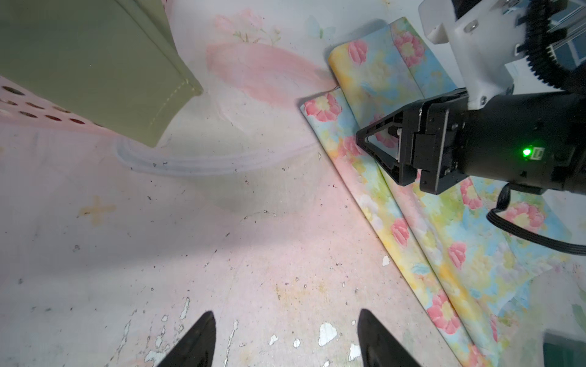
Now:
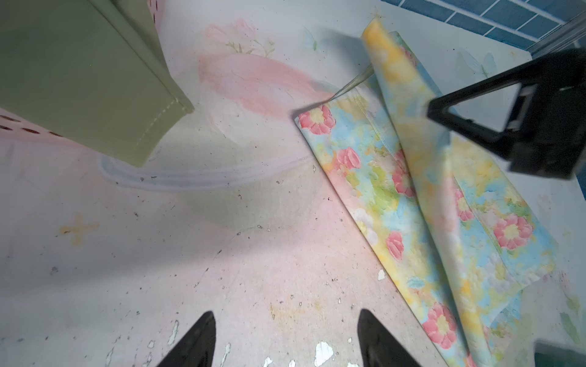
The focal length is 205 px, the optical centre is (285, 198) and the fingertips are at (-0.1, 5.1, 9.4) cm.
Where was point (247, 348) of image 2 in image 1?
[254, 325]
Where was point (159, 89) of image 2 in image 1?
[170, 71]
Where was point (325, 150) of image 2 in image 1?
[331, 136]
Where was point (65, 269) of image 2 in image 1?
[86, 247]
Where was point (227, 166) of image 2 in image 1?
[234, 153]
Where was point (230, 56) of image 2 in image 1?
[237, 46]
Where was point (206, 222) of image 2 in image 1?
[214, 207]
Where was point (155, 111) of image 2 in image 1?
[167, 91]
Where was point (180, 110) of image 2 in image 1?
[190, 91]
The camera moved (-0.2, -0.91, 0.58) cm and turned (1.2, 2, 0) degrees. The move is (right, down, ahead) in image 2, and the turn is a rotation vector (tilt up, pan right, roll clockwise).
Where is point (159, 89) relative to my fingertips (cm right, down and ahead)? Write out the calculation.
In image 1: (170, 71)
Lens distortion: small, but non-square pixels can throw off triangulation
Depth by eye: about 9.1 cm
Right of the camera: about -5.6 cm
Down from the camera: about -4.5 cm
Offset = (right, down, depth) - fingertips = (-5.6, -4.5, 9.1) - (-0.1, 5.1, 9.4) = (-5.5, -9.6, -0.3) cm
Between the fingers? no
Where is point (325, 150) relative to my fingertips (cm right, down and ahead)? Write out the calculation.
In image 1: (331, 136)
Lens distortion: small
With the camera's turn undone = (331, 136) rotated by (-1.2, -2, 0) degrees = (323, 141)
Shift in y = 141 - 150 = -9 px, too small to triangulate
Depth by eye: about 24.5 cm
Right of the camera: about 4.8 cm
Down from the camera: about -5.4 cm
Offset = (right, down, depth) - fingertips = (4.8, -5.4, 24.5) - (-0.1, 5.1, 9.4) = (4.9, -10.5, 15.1) cm
Between the fingers? no
